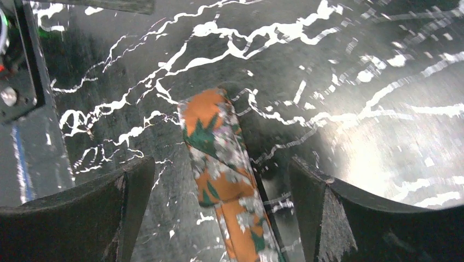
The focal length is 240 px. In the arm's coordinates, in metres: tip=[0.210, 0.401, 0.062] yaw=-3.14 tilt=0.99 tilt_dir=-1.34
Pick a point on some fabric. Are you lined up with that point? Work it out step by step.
Fabric: pixel (213, 138)
Where the gripper would land if it went straight down: (219, 161)
Offset right in the image ≈ -0.003 m
Offset up in the image ≈ 0.014 m
Image right, in the arm's axes = (cos(yaw), sin(yaw)) = (cos(-3.14), sin(-3.14)) = (-1.000, -0.002)
Image up, in the arm's axes = (-sin(yaw), cos(yaw)) = (0.002, -1.000)
Move = offset right × image right + offset up × image up = -0.003 × (-1.000, -0.002) + 0.014 × (0.002, -1.000) = (0.003, -0.014) m
Goal = tip + move = (0.210, 0.401) + (0.003, -0.014) = (0.213, 0.387) m
Length of the move = √(0.003² + (-0.014)²) = 0.014 m
Lined up (within 0.02 m)? 0.014 < 0.02, so yes
